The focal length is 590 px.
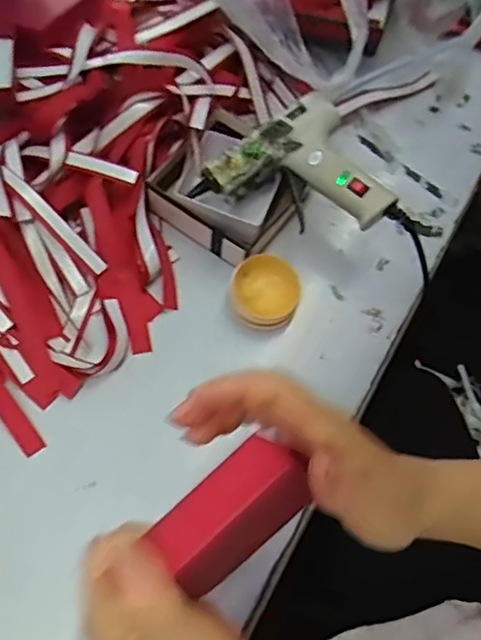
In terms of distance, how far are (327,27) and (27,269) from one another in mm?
331

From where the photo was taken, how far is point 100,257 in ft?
1.506

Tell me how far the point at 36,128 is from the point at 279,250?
22.0 cm

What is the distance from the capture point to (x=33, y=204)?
0.446 m

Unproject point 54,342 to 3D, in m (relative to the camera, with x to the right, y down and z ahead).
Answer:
(-0.139, 0.017, 0.438)

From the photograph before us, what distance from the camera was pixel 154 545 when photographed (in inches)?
9.18

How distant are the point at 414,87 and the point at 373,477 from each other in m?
0.460

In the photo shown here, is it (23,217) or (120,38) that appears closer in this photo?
(23,217)

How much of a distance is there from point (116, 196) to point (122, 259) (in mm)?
51

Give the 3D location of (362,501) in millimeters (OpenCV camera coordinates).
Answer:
(50, 75, 243)

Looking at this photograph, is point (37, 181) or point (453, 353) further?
point (453, 353)

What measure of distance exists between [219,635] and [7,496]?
22.0 centimetres

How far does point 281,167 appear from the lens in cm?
46.5

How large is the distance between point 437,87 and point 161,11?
10.48 inches

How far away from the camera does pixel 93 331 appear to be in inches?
17.68

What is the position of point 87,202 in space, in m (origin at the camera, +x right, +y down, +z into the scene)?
(-0.122, -0.093, 0.470)

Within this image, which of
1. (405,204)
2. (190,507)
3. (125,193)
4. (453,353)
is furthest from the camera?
(453,353)

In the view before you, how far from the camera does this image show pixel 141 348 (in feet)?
1.474

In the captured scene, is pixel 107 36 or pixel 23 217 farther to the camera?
pixel 107 36

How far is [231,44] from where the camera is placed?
21.36 inches

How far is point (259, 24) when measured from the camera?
18.83 inches

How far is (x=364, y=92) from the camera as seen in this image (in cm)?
55.4

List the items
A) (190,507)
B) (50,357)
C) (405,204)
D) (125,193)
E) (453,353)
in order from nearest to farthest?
(190,507), (50,357), (125,193), (405,204), (453,353)
